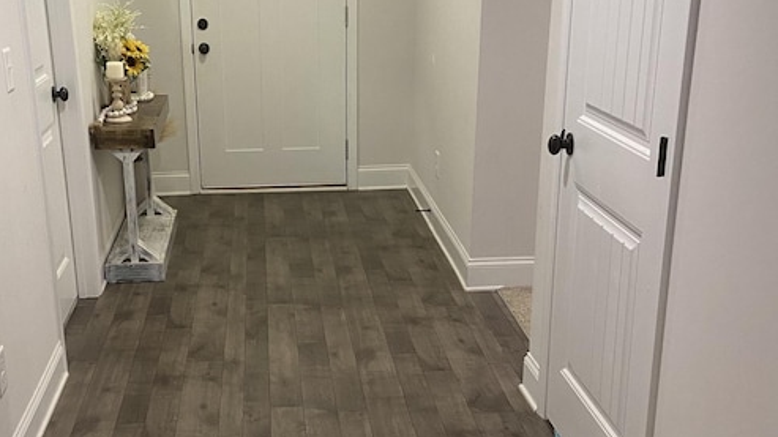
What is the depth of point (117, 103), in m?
4.816
